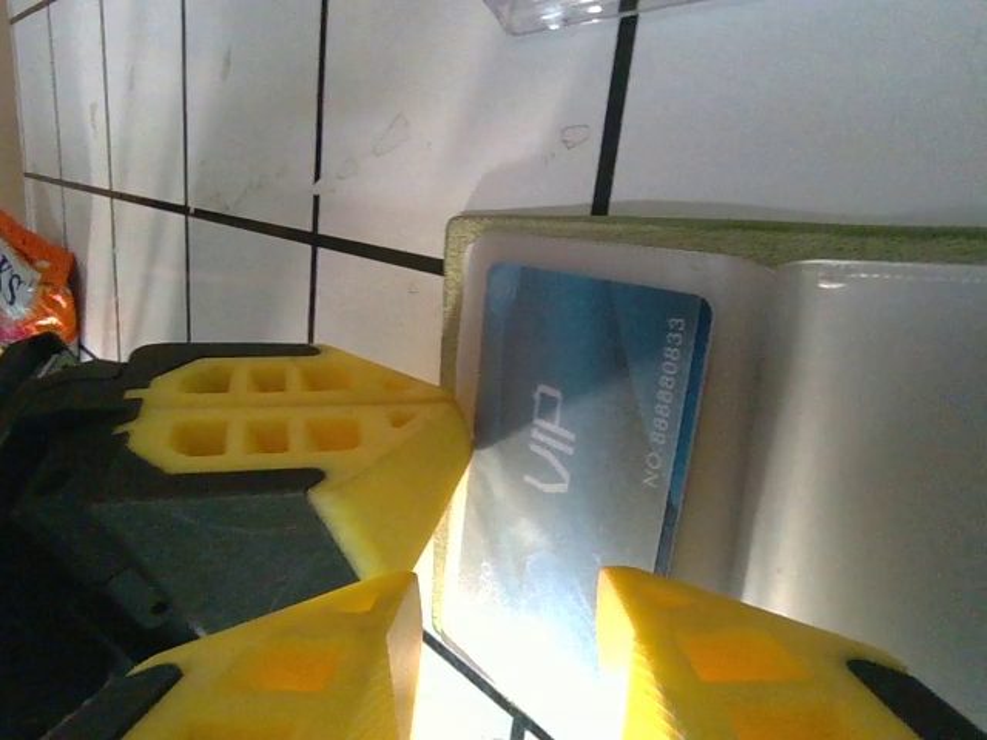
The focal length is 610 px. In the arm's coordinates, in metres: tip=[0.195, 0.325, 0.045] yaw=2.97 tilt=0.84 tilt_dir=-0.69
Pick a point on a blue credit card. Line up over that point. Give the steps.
Blue credit card: pixel (591, 363)
Spot straight below the gripper: (595, 558)
Offset right in the picture: about 0.000 m
Offset up in the picture: about 0.035 m
Picture right, in the arm's axes = (cos(yaw), sin(yaw)) = (cos(2.97), sin(2.97)) = (-0.985, 0.171)
Picture up, in the arm's axes = (-sin(yaw), cos(yaw)) = (-0.171, -0.985)
Move = offset right * picture right + offset up * picture up = 0.000 * (-0.985, 0.171) + 0.035 * (-0.171, -0.985) = (-0.006, -0.034) m
Target = tip + move = (0.195, 0.325) + (-0.006, -0.034) = (0.189, 0.291) m
Distance to move = sqrt((-0.006)^2 + (-0.034)^2) = 0.035 m
Lined up before the move (within 0.02 m)? 0.035 >= 0.02, so no
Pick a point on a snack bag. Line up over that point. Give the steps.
Snack bag: pixel (36, 296)
Spot straight below the gripper: (595, 558)
Offset right in the picture: about -0.381 m
Offset up in the picture: about 0.064 m
Picture right, in the arm's axes = (cos(yaw), sin(yaw)) = (cos(2.97), sin(2.97)) = (-0.985, 0.171)
Picture up, in the arm's axes = (-sin(yaw), cos(yaw)) = (-0.171, -0.985)
Move = offset right * picture right + offset up * picture up = -0.381 * (-0.985, 0.171) + 0.064 * (-0.171, -0.985) = (0.364, -0.128) m
Target = tip + move = (0.195, 0.325) + (0.364, -0.128) = (0.559, 0.197) m
Distance to move = sqrt(0.364^2 + (-0.128)^2) = 0.386 m
Lined up before the move (within 0.02 m)? 0.386 >= 0.02, so no
